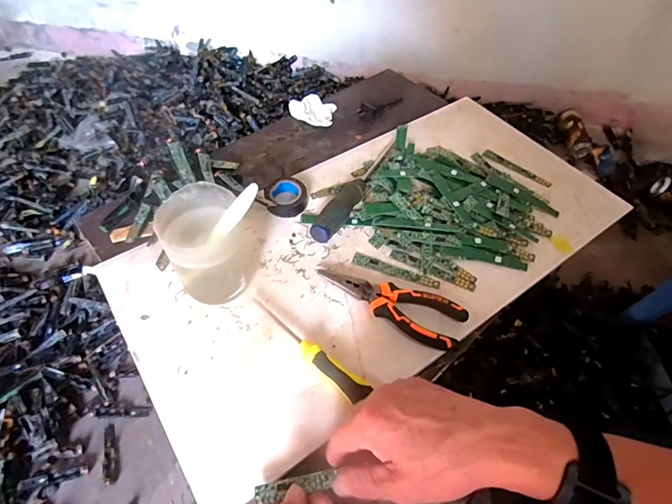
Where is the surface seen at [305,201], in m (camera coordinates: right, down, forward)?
(-0.038, -0.063, 0.512)

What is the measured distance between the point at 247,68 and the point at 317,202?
0.96 metres

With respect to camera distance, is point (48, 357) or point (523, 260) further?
point (48, 357)

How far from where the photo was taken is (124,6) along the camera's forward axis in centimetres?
125.5

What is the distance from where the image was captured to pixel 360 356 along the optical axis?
1.309ft

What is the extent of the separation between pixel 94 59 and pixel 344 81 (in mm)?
849

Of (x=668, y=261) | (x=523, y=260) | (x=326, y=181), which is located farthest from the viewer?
(x=668, y=261)

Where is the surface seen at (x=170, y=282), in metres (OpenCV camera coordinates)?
(-0.176, 0.032, 0.437)

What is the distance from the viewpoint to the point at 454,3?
3.501 ft

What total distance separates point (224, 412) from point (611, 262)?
965 mm

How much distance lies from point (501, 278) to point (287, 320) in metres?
0.24

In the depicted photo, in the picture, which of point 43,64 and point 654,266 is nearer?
point 654,266

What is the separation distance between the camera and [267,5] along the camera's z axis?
1193 millimetres

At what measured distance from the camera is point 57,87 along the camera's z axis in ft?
4.09

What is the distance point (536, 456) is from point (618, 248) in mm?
917

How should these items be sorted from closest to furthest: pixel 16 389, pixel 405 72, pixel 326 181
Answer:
pixel 326 181
pixel 16 389
pixel 405 72

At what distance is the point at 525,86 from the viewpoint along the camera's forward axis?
1.20 metres

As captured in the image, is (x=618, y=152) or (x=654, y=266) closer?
(x=654, y=266)

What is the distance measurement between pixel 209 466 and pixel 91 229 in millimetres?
309

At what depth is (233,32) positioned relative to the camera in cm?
126.9

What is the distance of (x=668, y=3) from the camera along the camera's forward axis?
92.9 centimetres

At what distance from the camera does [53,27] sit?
134.0 centimetres

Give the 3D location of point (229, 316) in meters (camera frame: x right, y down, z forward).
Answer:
(-0.108, 0.066, 0.417)
